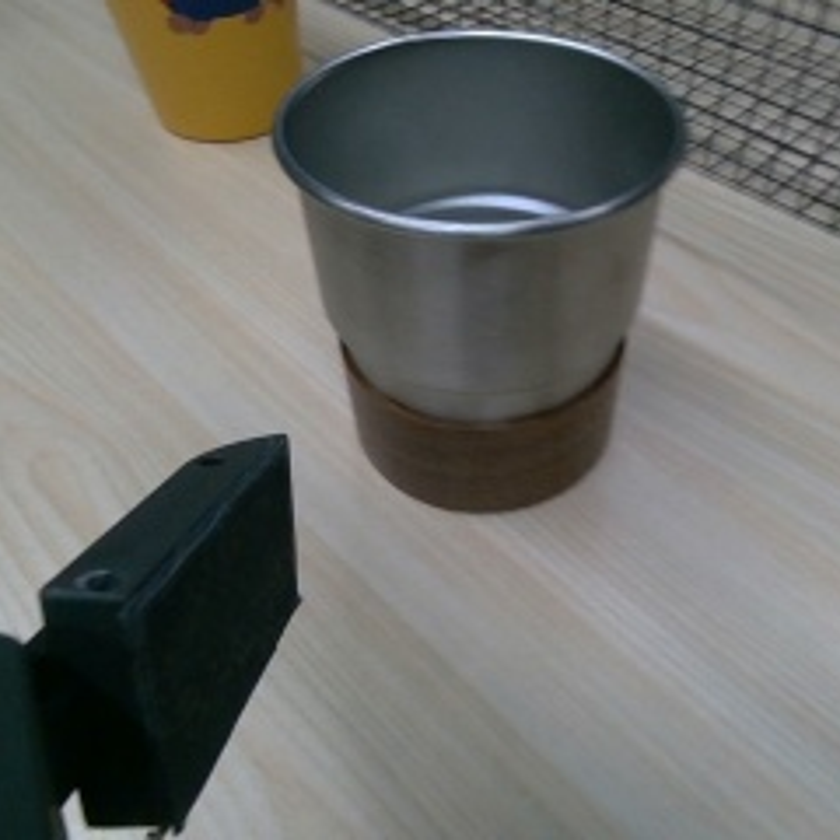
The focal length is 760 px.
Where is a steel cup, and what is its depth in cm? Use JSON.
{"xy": [481, 264], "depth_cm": 12.6}
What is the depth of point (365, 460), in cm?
19.5
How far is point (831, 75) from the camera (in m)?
0.350
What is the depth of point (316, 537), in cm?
18.0
